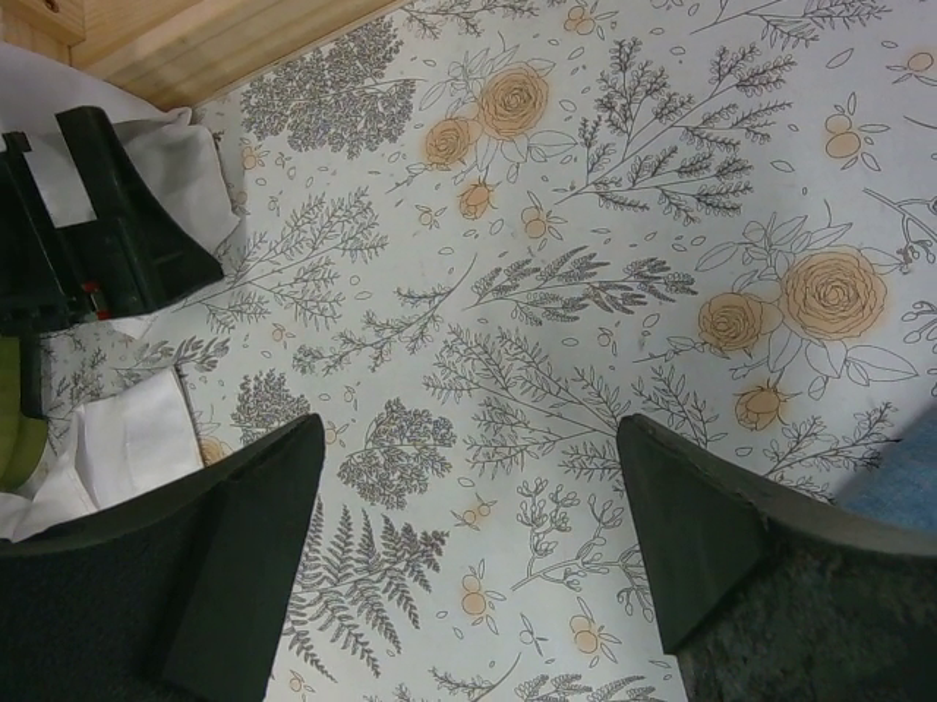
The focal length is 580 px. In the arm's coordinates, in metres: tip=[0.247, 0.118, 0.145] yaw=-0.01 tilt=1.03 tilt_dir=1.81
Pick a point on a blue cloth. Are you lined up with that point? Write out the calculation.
Blue cloth: at (899, 493)
Spot straight below the gripper: (584, 424)
Offset right in the image ≈ 0.120 m
Offset up in the image ≈ -0.025 m
Image right, in the arm's axes = (cos(yaw), sin(yaw)) = (cos(-0.01), sin(-0.01)) = (1.000, -0.010)
Image up, in the arm's axes = (-sin(yaw), cos(yaw)) = (0.010, 1.000)
Move = offset right × image right + offset up × image up = 0.120 × (1.000, -0.010) + (-0.025) × (0.010, 1.000) = (0.120, -0.026) m
Goal = tip + move = (0.247, 0.118) + (0.120, -0.026) = (0.367, 0.092) m
Length of the move = √(0.120² + (-0.026)²) = 0.123 m
Lined up (within 0.02 m)? 0.123 ≥ 0.02, so no
